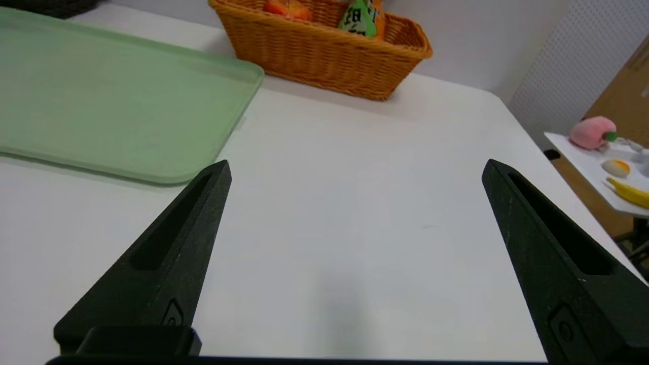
Find an orange basket. Give the pixel, then the depth in cm. column 325, row 50, 42.2 cm
Range to the spot at pixel column 452, row 66? Close to 60.3 cm.
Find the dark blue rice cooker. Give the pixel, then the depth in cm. The camera can't see the dark blue rice cooker from here.
